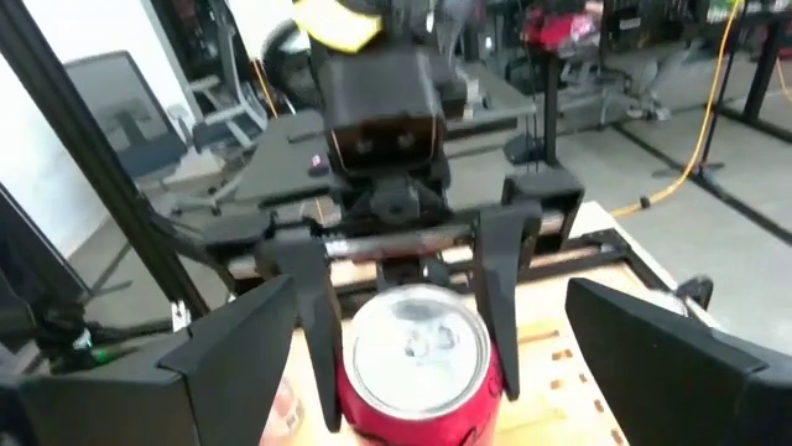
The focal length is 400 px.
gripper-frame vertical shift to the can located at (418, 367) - down by 0.043 m
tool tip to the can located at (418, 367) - 0.048 m
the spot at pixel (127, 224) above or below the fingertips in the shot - above
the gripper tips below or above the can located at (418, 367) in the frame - above
